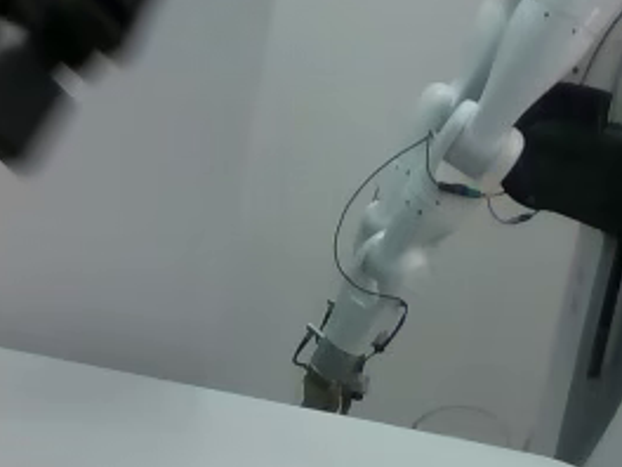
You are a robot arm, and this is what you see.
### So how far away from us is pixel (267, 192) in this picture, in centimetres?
Approximately 266.0 centimetres

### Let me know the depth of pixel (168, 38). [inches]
Approximately 30.5 inches

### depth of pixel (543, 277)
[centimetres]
Approximately 235.4 centimetres

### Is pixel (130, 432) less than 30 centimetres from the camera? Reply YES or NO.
NO

